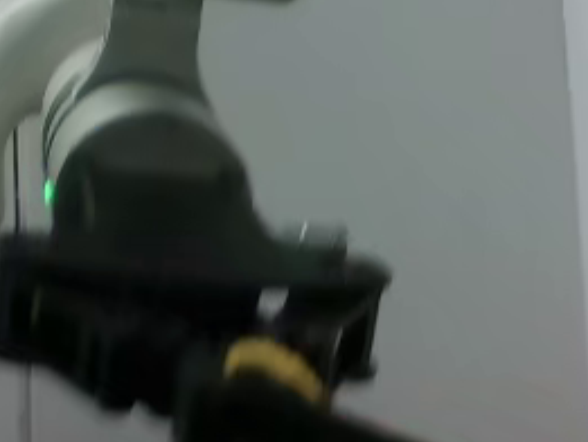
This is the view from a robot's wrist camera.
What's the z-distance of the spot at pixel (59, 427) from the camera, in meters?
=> 0.834 meters
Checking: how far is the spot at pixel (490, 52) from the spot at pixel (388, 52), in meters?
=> 0.077 meters
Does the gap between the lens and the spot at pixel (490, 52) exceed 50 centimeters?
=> yes
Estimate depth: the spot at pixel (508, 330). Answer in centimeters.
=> 94.1 centimeters
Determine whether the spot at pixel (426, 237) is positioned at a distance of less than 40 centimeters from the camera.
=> no
